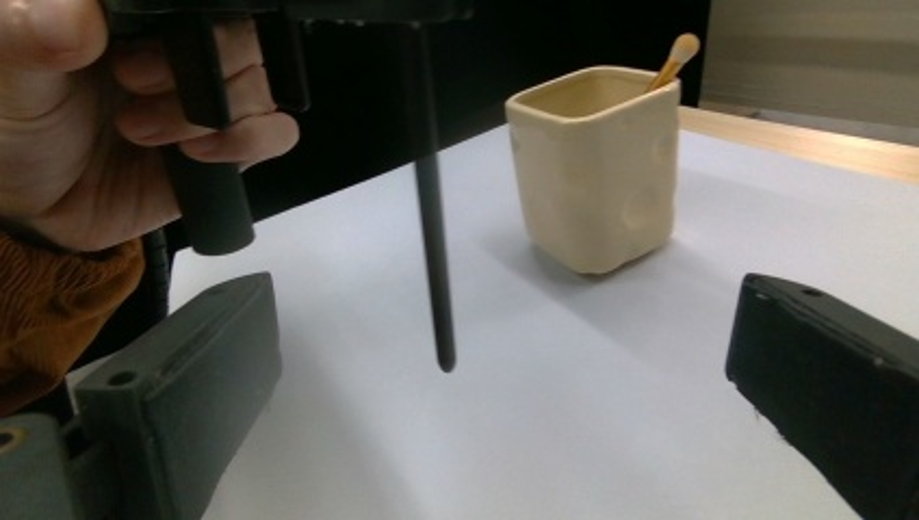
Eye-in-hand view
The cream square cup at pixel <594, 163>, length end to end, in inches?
around 5.5 inches
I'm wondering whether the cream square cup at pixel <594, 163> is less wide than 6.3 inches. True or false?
true
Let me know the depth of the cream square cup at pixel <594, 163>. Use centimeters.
around 25.9 centimeters
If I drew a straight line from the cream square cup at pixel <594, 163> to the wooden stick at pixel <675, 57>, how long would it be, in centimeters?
around 7.2 centimeters
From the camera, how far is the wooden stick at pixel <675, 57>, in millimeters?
around 256 millimeters
